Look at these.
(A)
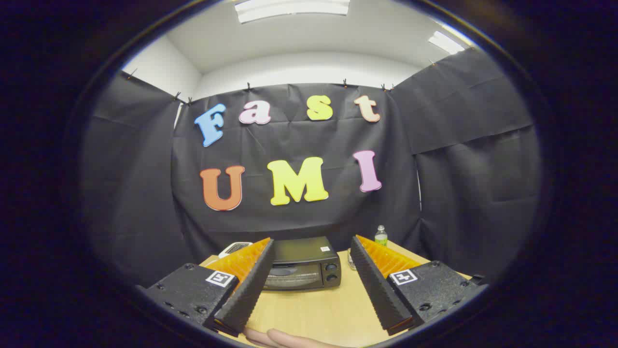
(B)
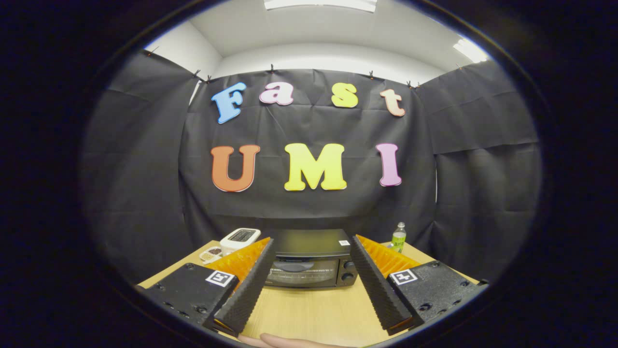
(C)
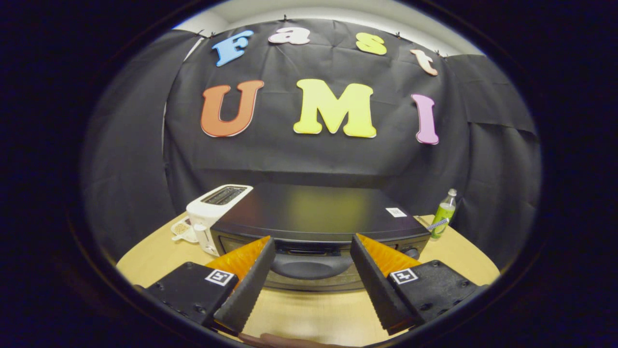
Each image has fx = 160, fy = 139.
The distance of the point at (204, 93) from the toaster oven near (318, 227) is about 88 centimeters.
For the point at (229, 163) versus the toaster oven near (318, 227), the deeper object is the point at (229, 163).
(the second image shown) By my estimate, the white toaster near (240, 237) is 56 centimeters from the camera.
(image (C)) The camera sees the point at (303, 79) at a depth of 59 centimeters.
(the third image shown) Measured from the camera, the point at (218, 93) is 55 centimeters away.
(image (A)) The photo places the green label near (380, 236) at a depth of 62 centimeters.
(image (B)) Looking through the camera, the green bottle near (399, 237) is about 55 centimeters away.
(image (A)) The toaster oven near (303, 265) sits 43 centimeters from the camera.
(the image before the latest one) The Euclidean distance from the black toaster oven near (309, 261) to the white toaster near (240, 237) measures 34 centimeters.
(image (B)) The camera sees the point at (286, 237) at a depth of 52 centimeters.
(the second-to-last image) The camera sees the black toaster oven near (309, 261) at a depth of 38 centimeters.
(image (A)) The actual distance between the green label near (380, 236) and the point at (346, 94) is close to 136 centimeters.
